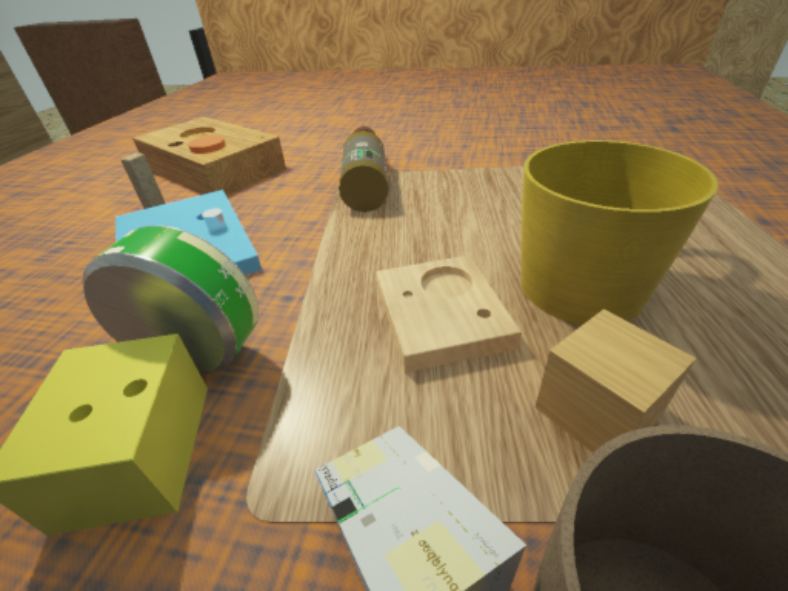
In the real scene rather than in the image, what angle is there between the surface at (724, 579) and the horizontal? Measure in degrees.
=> 86°
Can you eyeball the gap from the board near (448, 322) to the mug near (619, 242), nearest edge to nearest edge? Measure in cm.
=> 2.5 centimeters
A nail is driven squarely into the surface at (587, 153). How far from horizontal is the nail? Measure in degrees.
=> 4°
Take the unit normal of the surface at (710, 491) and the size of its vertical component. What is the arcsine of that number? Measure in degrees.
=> 1°
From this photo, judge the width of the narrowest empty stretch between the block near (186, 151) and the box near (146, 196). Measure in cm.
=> 3.9 centimeters
